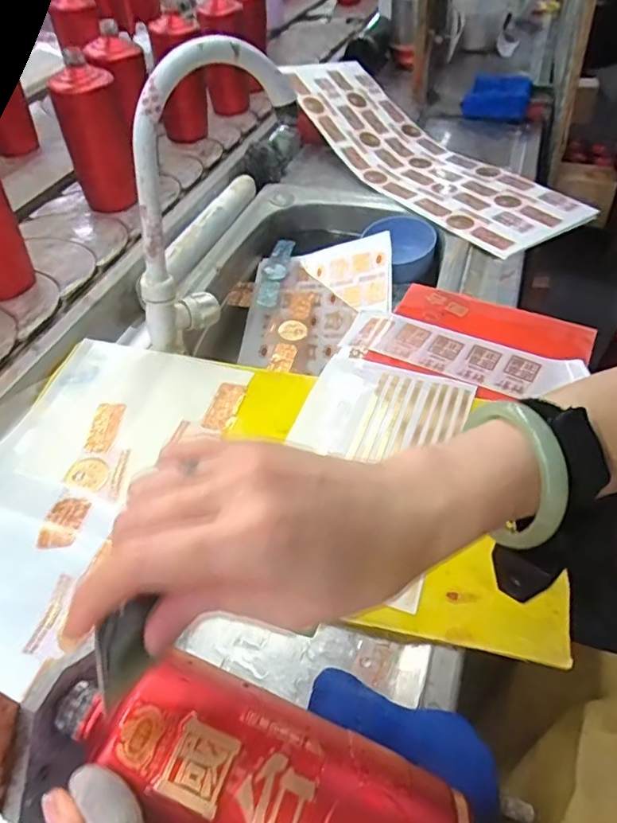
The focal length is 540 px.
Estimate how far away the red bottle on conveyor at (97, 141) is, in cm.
76.6
